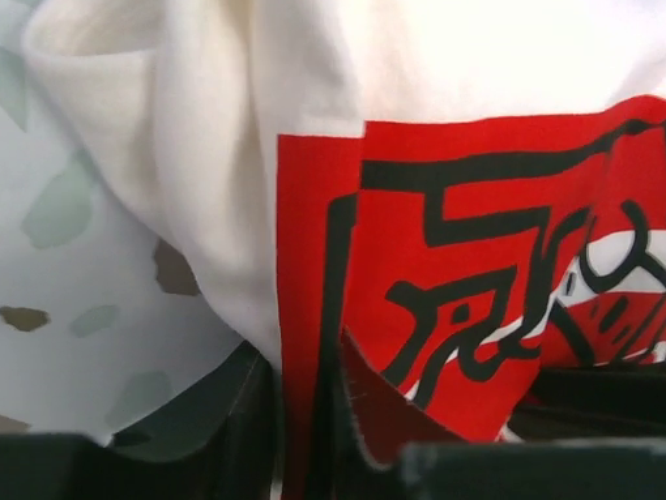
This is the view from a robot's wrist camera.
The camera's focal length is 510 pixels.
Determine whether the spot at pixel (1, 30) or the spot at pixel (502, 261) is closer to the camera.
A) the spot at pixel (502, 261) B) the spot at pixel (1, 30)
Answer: B) the spot at pixel (1, 30)
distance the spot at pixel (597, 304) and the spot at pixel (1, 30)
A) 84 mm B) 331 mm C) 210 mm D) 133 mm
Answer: C) 210 mm
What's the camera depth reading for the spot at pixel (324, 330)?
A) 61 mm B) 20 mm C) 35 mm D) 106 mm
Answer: D) 106 mm
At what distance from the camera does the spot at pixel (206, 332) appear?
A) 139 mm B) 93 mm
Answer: A) 139 mm
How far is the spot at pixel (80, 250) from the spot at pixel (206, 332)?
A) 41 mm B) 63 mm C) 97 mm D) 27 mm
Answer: A) 41 mm
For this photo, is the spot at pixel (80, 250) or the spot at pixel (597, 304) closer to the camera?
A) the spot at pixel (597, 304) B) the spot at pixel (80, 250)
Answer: B) the spot at pixel (80, 250)
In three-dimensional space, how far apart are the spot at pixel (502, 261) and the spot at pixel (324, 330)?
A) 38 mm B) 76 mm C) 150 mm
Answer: B) 76 mm
